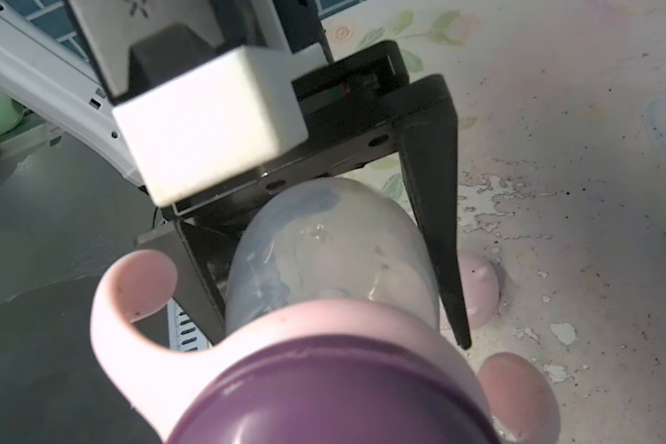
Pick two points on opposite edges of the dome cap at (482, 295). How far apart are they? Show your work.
Physical size: about 6.0 cm
Opposite edges: (477, 253), (486, 322)
Size in pixels = sqrt((486 - 477)^2 + (322 - 253)^2) = 70 px
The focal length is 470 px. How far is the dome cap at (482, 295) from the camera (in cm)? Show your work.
Depth = focal length * physical size / size in pixels = 470 * 6.0 / 70 = 40.3 cm
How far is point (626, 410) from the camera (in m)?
0.392
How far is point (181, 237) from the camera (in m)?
0.170
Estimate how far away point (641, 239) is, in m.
0.442
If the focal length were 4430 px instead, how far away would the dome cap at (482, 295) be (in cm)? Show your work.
Depth = focal length * physical size / size in pixels = 4430 * 6.0 / 70 = 379.7 cm
